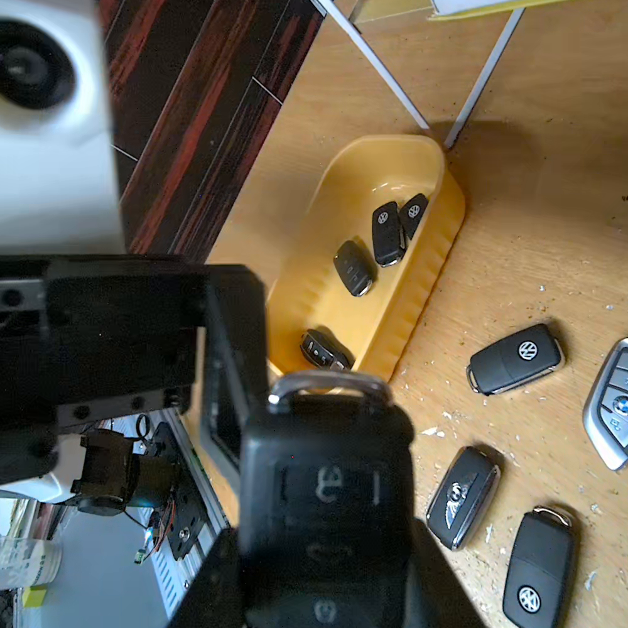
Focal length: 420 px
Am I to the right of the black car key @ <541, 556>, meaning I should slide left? no
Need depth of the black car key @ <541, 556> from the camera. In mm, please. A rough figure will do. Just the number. 261
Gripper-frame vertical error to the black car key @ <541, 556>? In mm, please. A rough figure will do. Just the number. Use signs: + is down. 158
